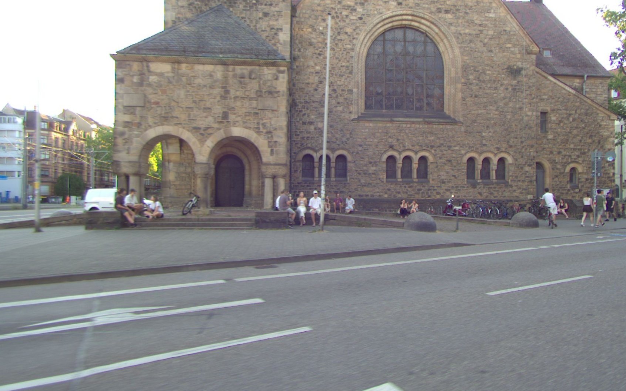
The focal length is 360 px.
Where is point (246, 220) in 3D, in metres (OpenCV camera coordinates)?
(-2.50, 0.91, 14.00)

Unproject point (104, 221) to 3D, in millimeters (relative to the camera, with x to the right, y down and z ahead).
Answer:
(-7463, 878, 13435)

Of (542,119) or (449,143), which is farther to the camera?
(542,119)

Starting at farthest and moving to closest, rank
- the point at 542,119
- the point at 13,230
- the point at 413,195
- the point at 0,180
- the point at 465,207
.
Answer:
the point at 0,180 → the point at 542,119 → the point at 413,195 → the point at 465,207 → the point at 13,230

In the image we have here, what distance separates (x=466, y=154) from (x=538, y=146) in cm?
569

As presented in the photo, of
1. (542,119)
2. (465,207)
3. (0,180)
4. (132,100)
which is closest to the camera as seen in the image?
(132,100)

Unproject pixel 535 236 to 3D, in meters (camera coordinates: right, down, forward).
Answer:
(8.14, 1.45, 13.06)

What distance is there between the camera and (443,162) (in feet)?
75.8

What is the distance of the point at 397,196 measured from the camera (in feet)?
74.9

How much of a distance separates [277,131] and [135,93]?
19.4 feet

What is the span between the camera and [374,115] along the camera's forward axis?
22.9 metres

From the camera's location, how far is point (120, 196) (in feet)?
44.9

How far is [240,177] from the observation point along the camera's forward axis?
856 inches

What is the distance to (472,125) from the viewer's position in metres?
23.1

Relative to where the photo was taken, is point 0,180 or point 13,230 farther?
point 0,180

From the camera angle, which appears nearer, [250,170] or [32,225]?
[32,225]

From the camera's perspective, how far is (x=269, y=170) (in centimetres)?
1538

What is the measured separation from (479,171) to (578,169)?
7563mm

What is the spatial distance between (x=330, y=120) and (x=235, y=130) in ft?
28.7

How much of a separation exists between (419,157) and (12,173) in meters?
91.3

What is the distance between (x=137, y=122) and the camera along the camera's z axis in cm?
1507

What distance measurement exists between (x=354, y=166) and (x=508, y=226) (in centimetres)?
953

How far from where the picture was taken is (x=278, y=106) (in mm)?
15491
